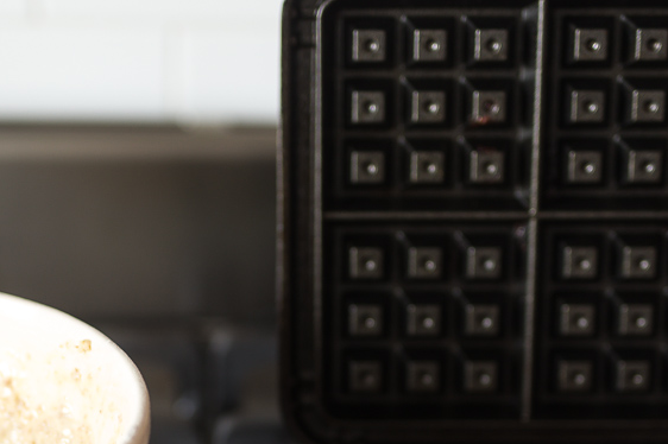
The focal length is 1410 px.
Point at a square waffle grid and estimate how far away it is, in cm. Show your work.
Location: (430, 106)
Endpoints: (328, 203), (533, 6)
Size in pixels = sqrt((533 - 328)^2 + (203 - 6)^2) = 284 px
Physical size: about 14.5 cm
Depth = focal length * physical size / size in pixels = 1410 * 14.5 / 284 = 72.0 cm
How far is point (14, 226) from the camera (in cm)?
93.7
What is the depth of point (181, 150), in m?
0.92
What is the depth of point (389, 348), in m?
0.76
